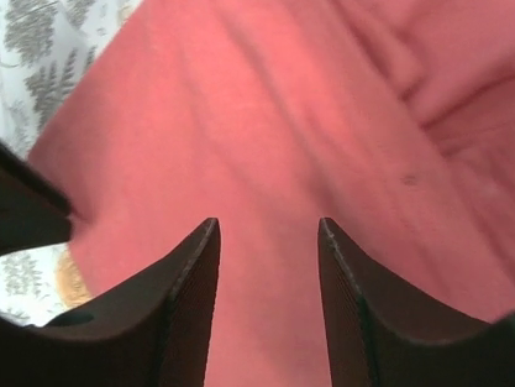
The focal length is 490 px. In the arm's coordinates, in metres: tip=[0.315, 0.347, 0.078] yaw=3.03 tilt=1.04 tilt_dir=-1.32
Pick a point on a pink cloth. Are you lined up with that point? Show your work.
Pink cloth: at (410, 52)
Going straight down, the gripper lands at: (338, 221)
Error right in the image ≈ 0.035 m
Error up in the image ≈ 0.060 m
Image right, in the arm's axes = (cos(yaw), sin(yaw)) = (cos(3.03), sin(3.03)) = (-0.994, 0.111)
Image up, in the arm's axes = (-sin(yaw), cos(yaw)) = (-0.111, -0.994)
Move = error right × image right + error up × image up = 0.035 × (-0.994, 0.111) + 0.060 × (-0.111, -0.994) = (-0.041, -0.056) m
Goal = tip + move = (0.315, 0.347) + (-0.041, -0.056) = (0.274, 0.291) m
Length of the move = √((-0.041)² + (-0.056)²) = 0.069 m
Lined up (within 0.02 m)? 0.069 ≥ 0.02, so no
